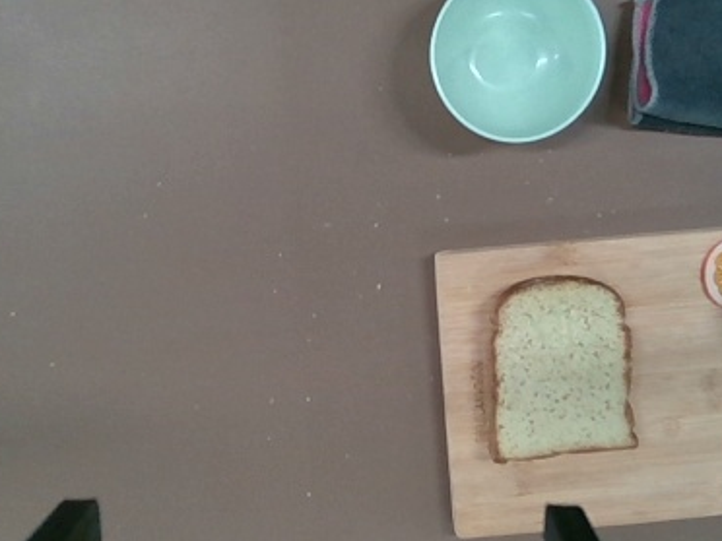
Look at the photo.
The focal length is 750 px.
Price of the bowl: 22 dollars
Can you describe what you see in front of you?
A slice of bread lies on a wooden board on a brownish-grey surface scattered with crumbs, with a pale green bowl and a folded dark cloth nearby.
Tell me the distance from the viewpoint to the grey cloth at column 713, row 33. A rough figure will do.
Around 53 cm.
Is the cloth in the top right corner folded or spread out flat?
Folded
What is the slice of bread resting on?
A wooden cutting board
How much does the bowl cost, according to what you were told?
22 dollars
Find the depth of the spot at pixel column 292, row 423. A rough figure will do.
Around 62 cm.
